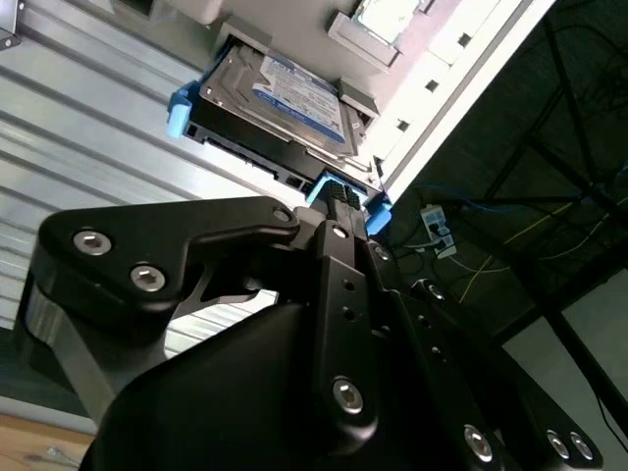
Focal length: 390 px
Need depth of the point at 125,201 from the camera. No need to be exact. 38cm
Is distance camera to the disk at 284,97 smaller than 9.5cm? Yes or no? no
How far does the camera sit from the point at 212,81? No need to be exact. 18cm
So how far away from us is the point at 626,104 in this picture? No need to be exact. 113cm
Give the depth of the point at 461,237 relative to the camera. No need to be exact. 138cm
The point at 128,120 or the point at 547,172: which one is farther away from the camera? the point at 547,172
